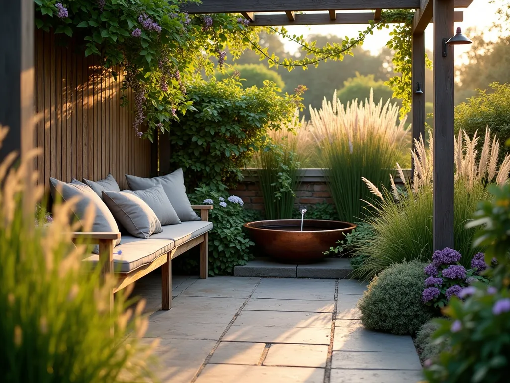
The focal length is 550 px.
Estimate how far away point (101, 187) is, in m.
4.207
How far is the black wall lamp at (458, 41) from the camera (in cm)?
340.2
